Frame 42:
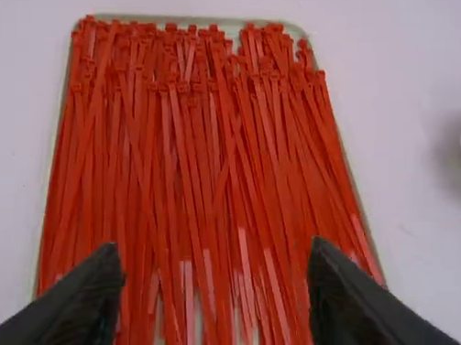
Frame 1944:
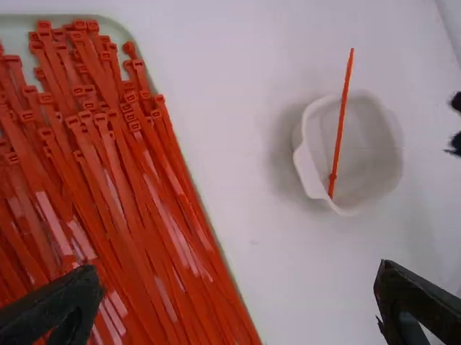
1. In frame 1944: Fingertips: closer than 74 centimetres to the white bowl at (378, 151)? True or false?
true
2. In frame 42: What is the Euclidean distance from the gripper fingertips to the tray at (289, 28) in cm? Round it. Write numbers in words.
thirty-seven centimetres
